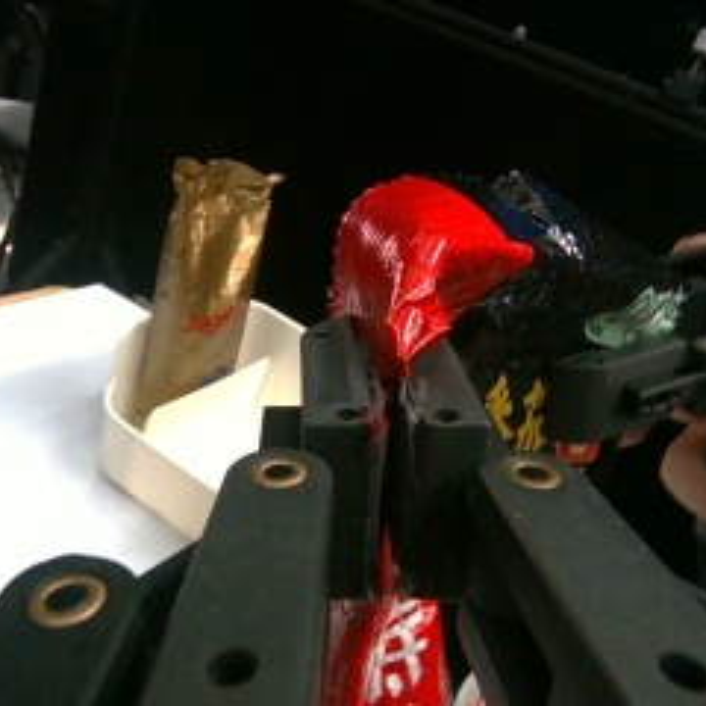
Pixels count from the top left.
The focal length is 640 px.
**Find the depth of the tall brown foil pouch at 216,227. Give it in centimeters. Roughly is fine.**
37

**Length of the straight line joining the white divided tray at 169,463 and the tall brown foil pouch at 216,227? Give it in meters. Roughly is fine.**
0.14

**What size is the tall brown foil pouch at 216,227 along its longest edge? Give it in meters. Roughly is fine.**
0.14

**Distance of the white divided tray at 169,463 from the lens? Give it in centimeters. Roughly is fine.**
34

